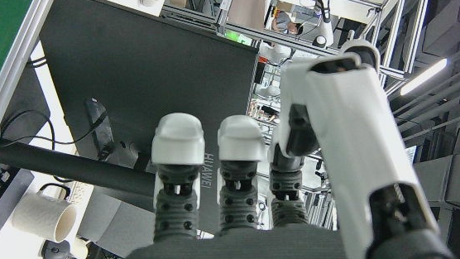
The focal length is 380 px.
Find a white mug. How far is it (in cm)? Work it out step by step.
Pixel: (45, 216)
Edge pixels: (16, 206), (73, 225)
Size in pixels = sqrt((73 - 16)^2 + (225 - 206)^2) = 60 px
True size ≈ 12.9 cm
Distance from the camera = focal length * true size / size in pixels = 380 * 12.9 / 60 = 81.7 cm
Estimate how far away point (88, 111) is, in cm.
63.5
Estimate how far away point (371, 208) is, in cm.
9.5
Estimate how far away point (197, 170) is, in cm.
19.9
